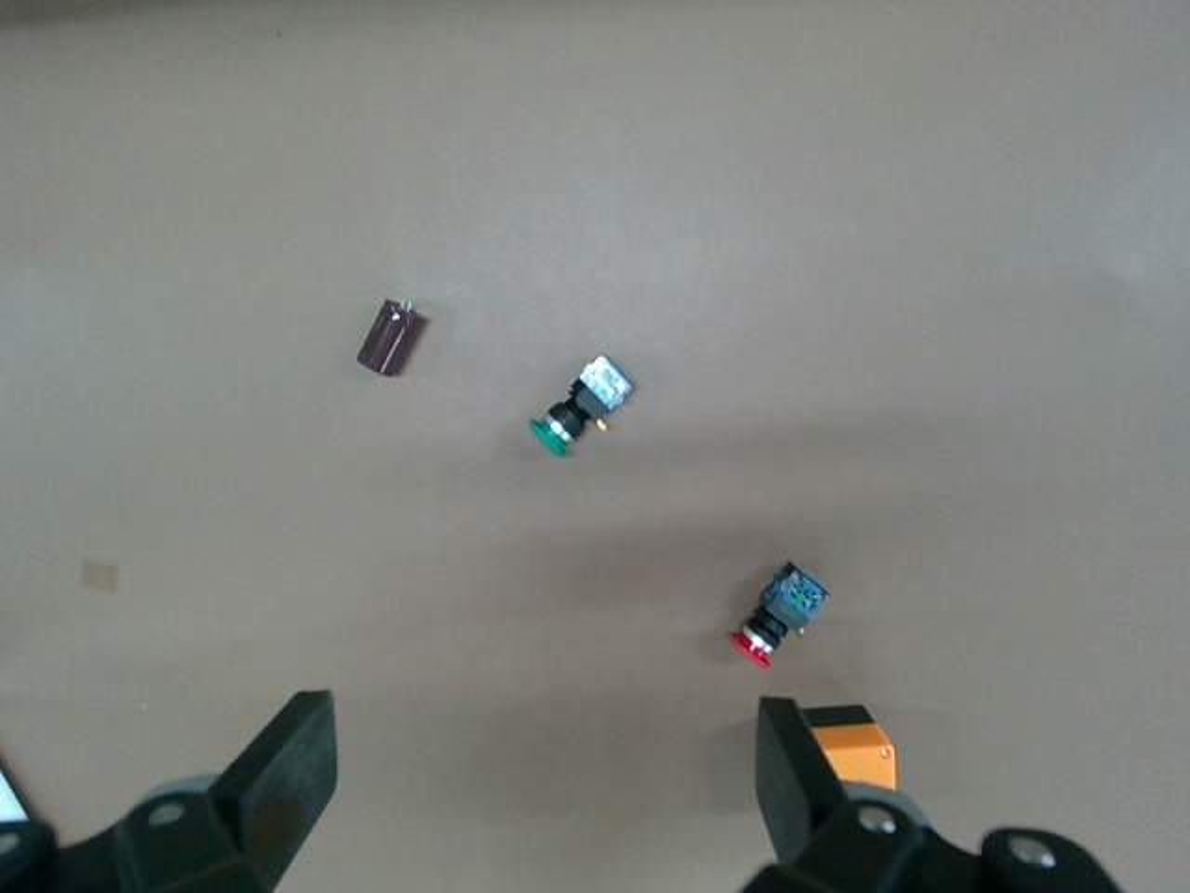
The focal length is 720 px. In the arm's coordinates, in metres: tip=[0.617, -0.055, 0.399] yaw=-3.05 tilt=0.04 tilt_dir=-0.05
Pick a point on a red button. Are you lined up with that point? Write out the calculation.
Red button: at (778, 620)
Where the gripper would land: (601, 469)
Error right in the picture: about 0.135 m
Error up in the picture: about -0.116 m
Picture right, in the arm's axes = (cos(yaw), sin(yaw)) = (cos(-3.05), sin(-3.05)) = (-0.996, -0.091)
Picture up, in the arm's axes = (-sin(yaw), cos(yaw)) = (0.091, -0.996)
Move = error right * picture right + error up * picture up = 0.135 * (-0.996, -0.091) + (-0.116) * (0.091, -0.996) = (-0.145, 0.103) m
New position = tip + move = (0.617, -0.055) + (-0.145, 0.103) = (0.472, 0.048) m
Distance to move = sqrt((-0.145)^2 + 0.103^2) = 0.178 m
Lined up (within 0.02 m)? 0.178 >= 0.02, so no
